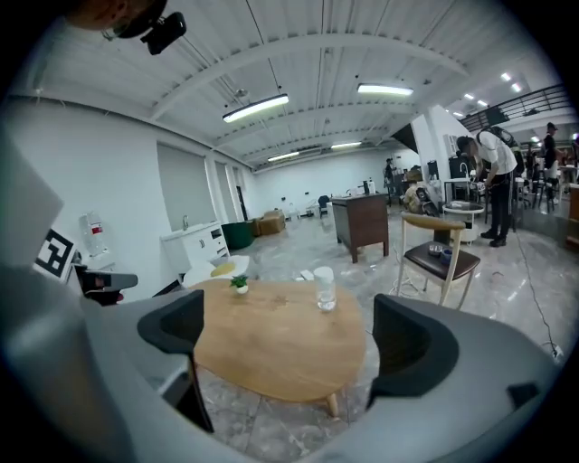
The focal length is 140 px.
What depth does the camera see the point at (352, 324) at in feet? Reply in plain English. Relative to the camera, the point at (352, 324) sits at a depth of 1.1ft.
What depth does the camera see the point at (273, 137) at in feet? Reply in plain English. Relative to the camera, the point at (273, 137) sits at a depth of 12.1ft.
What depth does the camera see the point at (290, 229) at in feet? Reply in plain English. Relative to the camera, the point at (290, 229) sits at a depth of 13.8ft.
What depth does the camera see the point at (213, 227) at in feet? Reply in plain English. Relative to the camera, the point at (213, 227) sits at a depth of 7.4ft.
